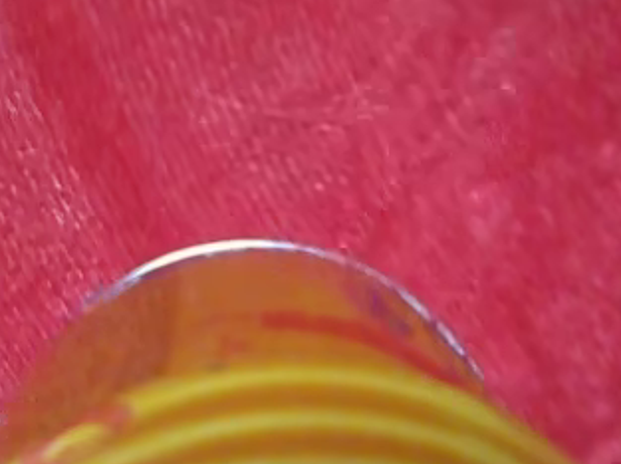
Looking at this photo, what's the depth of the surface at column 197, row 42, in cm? The camera is 26.5 cm from the surface at column 197, row 42.
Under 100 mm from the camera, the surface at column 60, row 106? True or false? false
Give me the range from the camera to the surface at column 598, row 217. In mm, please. 282 mm or so.
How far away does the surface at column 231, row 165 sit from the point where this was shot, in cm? Depth: 27.2 cm.
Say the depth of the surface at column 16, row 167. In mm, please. It's roughly 268 mm from the lens.
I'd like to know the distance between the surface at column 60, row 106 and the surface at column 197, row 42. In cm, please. About 3.3 cm apart.
